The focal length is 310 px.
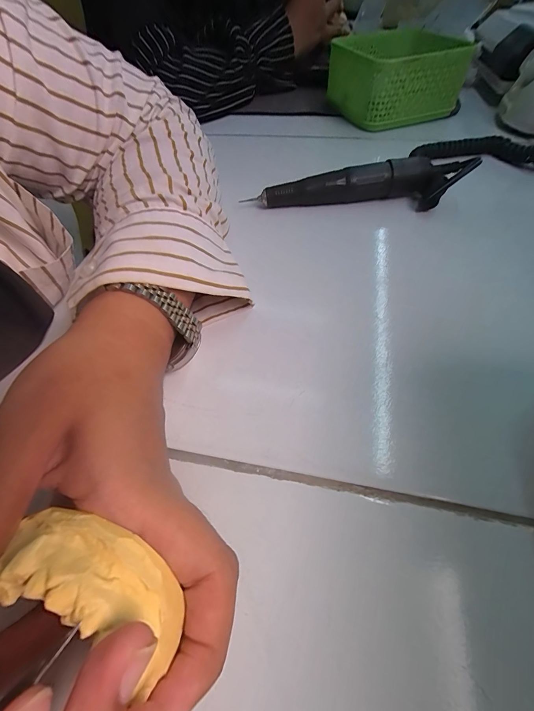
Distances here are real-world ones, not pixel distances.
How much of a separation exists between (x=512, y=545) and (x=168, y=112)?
0.322 meters

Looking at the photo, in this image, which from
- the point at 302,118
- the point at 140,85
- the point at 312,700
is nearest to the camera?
the point at 312,700

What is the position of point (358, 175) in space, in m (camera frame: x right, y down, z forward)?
(0.079, -0.156, 0.267)

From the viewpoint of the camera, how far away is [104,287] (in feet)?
0.464

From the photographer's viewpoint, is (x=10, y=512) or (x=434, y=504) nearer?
(x=10, y=512)

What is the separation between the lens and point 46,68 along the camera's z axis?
6.63 inches

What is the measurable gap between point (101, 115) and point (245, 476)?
23.3cm

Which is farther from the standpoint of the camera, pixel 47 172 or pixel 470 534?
pixel 47 172

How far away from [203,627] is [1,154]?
25.0 centimetres

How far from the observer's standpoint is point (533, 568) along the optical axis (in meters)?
0.124

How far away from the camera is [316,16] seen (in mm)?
489

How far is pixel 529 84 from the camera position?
0.341m

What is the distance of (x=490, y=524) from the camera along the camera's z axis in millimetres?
132

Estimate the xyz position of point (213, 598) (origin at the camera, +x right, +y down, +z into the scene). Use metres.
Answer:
(-0.016, 0.071, 0.090)

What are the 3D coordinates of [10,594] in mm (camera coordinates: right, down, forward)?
(-63, 59, 76)

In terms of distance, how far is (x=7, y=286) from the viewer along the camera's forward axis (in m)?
0.171

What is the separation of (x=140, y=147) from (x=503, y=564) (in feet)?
0.966

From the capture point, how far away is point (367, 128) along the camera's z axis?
382mm

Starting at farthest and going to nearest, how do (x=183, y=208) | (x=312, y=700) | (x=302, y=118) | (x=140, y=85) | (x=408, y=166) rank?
(x=302, y=118)
(x=408, y=166)
(x=140, y=85)
(x=183, y=208)
(x=312, y=700)

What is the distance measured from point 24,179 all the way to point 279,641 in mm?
282

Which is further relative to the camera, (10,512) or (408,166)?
(408,166)

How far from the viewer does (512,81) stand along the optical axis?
37.3 cm
